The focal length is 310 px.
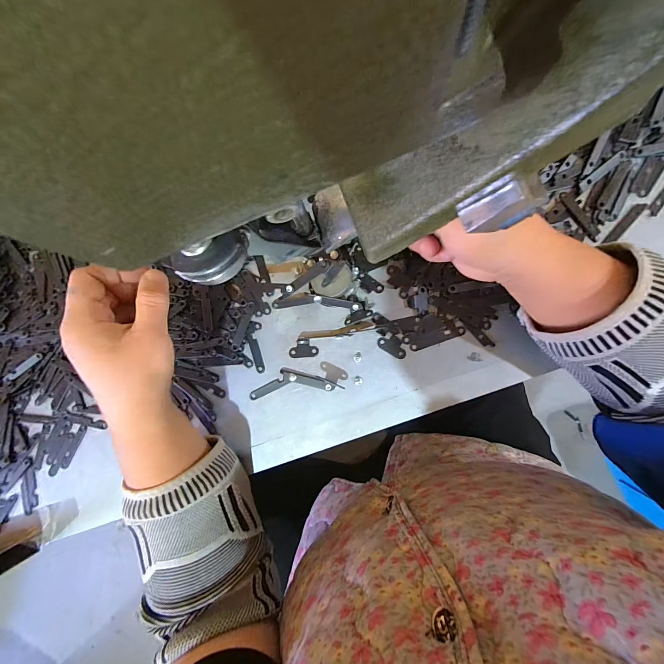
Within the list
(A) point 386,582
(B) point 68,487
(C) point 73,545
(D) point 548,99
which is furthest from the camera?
(C) point 73,545

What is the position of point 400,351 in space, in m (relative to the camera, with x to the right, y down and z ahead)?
(0.065, 0.018, 0.299)

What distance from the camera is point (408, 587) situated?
8.14 inches

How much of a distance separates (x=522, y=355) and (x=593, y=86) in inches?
9.94

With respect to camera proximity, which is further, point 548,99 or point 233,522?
point 233,522

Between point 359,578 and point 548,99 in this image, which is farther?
point 359,578

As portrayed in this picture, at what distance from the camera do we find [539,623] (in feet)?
0.53

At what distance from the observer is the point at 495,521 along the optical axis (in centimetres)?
22.0

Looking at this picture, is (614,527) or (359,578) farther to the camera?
(359,578)

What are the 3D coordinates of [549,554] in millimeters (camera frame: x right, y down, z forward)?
(125, 128, 180)

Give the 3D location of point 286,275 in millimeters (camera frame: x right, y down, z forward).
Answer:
(-47, -58, 318)

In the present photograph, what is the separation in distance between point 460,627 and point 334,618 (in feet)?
0.26

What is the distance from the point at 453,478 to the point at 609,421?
0.442ft

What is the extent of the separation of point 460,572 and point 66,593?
178.9 centimetres

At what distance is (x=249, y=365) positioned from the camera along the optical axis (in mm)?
317

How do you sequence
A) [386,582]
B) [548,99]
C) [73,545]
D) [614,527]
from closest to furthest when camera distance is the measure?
1. [548,99]
2. [614,527]
3. [386,582]
4. [73,545]

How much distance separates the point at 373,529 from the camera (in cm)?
26.6

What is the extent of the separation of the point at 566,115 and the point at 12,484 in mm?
531

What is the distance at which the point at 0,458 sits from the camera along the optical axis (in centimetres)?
34.1

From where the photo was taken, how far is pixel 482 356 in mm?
290

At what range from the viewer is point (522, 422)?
44.4cm

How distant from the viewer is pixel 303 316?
0.31m

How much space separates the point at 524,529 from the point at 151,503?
26.6 centimetres
